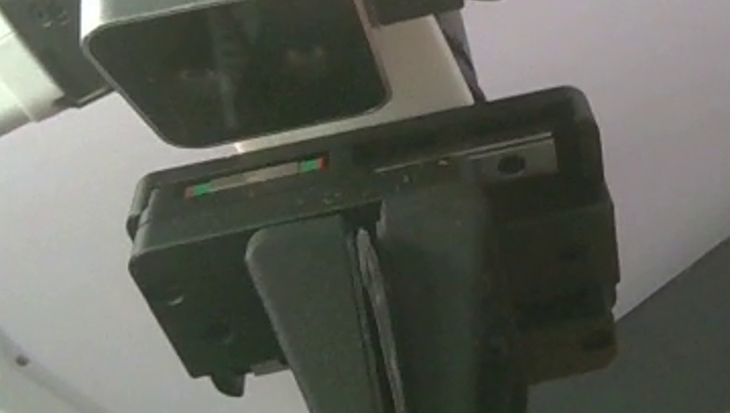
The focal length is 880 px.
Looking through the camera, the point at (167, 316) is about 7.6in away.
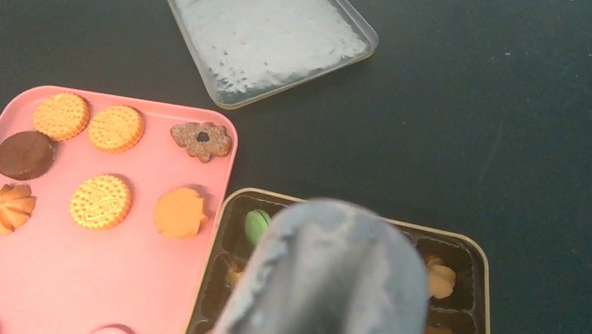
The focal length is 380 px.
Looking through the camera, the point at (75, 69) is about 14.4in away.
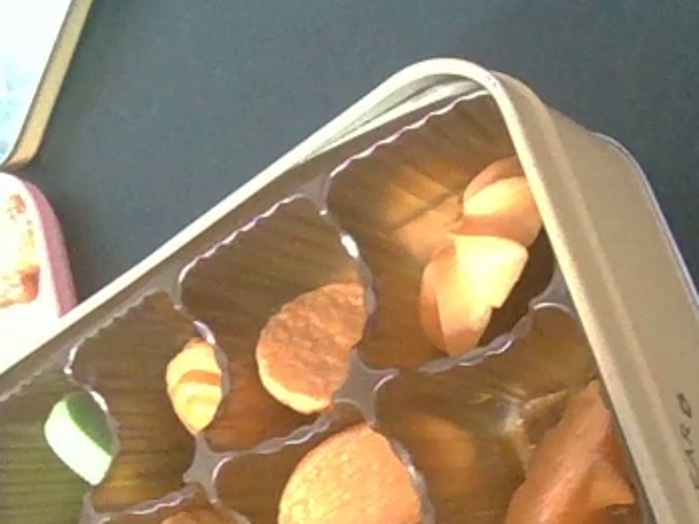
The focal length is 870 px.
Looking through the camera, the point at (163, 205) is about 11.1in away.
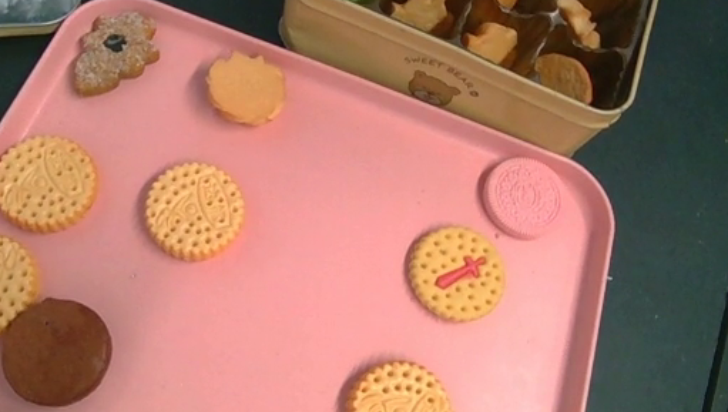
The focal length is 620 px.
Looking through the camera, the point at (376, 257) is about 12.1in away.
